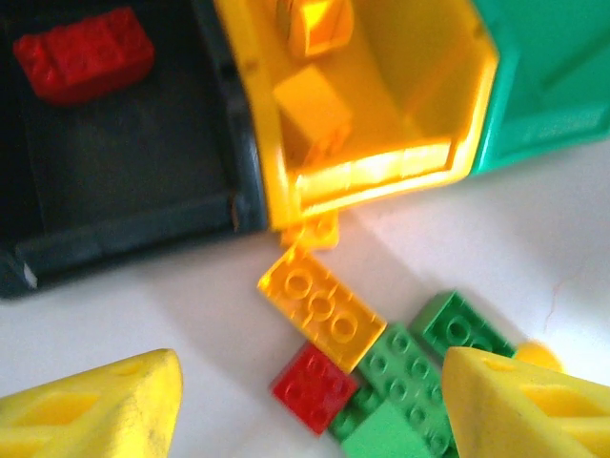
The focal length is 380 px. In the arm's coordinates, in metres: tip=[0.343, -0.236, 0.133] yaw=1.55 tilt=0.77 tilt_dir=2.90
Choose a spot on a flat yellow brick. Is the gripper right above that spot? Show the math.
Flat yellow brick: pixel (319, 305)
Spot straight below the gripper: (267, 355)
Error right in the image ≈ 0.024 m
Error up in the image ≈ 0.025 m
Image right, in the arm's axes = (cos(yaw), sin(yaw)) = (cos(1.55), sin(1.55)) = (0.021, 1.000)
Image up, in the arm's axes = (-sin(yaw), cos(yaw)) = (-1.000, 0.021)
Move = error right · image right + error up · image up = 0.024 · (0.021, 1.000) + 0.025 · (-1.000, 0.021) = (-0.024, 0.025) m
Goal = tip + move = (0.343, -0.236) + (-0.024, 0.025) = (0.319, -0.211) m
Distance to move = √((-0.024)² + 0.025²) = 0.035 m
Lined up (within 0.02 m)? 0.035 ≥ 0.02, so no
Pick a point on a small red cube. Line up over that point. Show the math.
Small red cube: pixel (315, 386)
Spot straight below the gripper: (267, 355)
Error right in the image ≈ 0.021 m
Error up in the image ≈ -0.014 m
Image right, in the arm's axes = (cos(yaw), sin(yaw)) = (cos(1.55), sin(1.55)) = (0.021, 1.000)
Image up, in the arm's axes = (-sin(yaw), cos(yaw)) = (-1.000, 0.021)
Move = error right · image right + error up · image up = 0.021 · (0.021, 1.000) + (-0.014) · (-1.000, 0.021) = (0.014, 0.021) m
Goal = tip + move = (0.343, -0.236) + (0.014, 0.021) = (0.357, -0.215) m
Distance to move = √(0.014² + 0.021²) = 0.025 m
Lined up to begin with (within 0.02 m)? 0.025 ≥ 0.02, so no
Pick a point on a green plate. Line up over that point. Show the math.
Green plate: pixel (405, 366)
Spot straight below the gripper: (267, 355)
Error right in the image ≈ 0.069 m
Error up in the image ≈ -0.006 m
Image right, in the arm's axes = (cos(yaw), sin(yaw)) = (cos(1.55), sin(1.55)) = (0.021, 1.000)
Image up, in the arm's axes = (-sin(yaw), cos(yaw)) = (-1.000, 0.021)
Move = error right · image right + error up · image up = 0.069 · (0.021, 1.000) + (-0.006) · (-1.000, 0.021) = (0.007, 0.069) m
Goal = tip + move = (0.343, -0.236) + (0.007, 0.069) = (0.350, -0.167) m
Distance to move = √(0.007² + 0.069²) = 0.069 m
Lined up to begin with (within 0.02 m)? 0.069 ≥ 0.02, so no
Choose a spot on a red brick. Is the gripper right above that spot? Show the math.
Red brick: pixel (81, 52)
Spot straight below the gripper: (267, 355)
Error right in the image ≈ -0.107 m
Error up in the image ≈ 0.156 m
Image right, in the arm's axes = (cos(yaw), sin(yaw)) = (cos(1.55), sin(1.55)) = (0.021, 1.000)
Image up, in the arm's axes = (-sin(yaw), cos(yaw)) = (-1.000, 0.021)
Move = error right · image right + error up · image up = -0.107 · (0.021, 1.000) + 0.156 · (-1.000, 0.021) = (-0.158, -0.104) m
Goal = tip + move = (0.343, -0.236) + (-0.158, -0.104) = (0.185, -0.340) m
Distance to move = √((-0.158)² + (-0.104)²) = 0.189 m
Lined up (within 0.02 m)? 0.189 ≥ 0.02, so no
